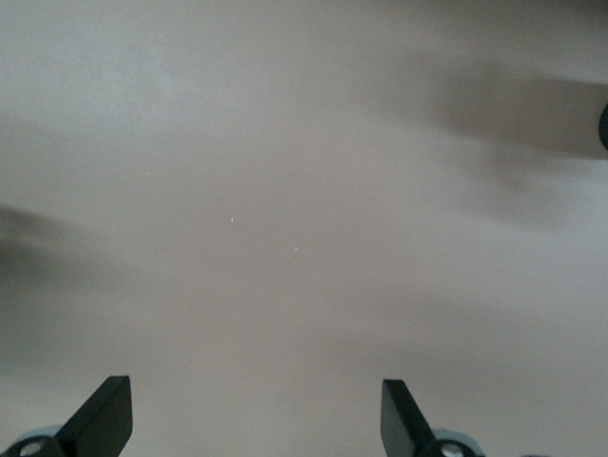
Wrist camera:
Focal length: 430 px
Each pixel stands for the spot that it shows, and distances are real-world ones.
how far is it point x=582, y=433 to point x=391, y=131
52.7 cm
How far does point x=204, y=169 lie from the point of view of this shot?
58.5 cm
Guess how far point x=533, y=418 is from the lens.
63.5 cm
